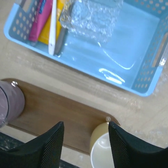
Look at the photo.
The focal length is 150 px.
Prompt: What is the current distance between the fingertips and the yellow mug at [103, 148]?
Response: Approx. 21.9 centimetres.

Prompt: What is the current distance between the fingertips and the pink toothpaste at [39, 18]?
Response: Approx. 26.7 centimetres.

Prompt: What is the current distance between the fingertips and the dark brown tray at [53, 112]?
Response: Approx. 20.2 centimetres.

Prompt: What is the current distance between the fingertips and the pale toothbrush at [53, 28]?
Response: Approx. 25.8 centimetres.

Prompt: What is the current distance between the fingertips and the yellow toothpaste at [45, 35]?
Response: Approx. 26.4 centimetres.

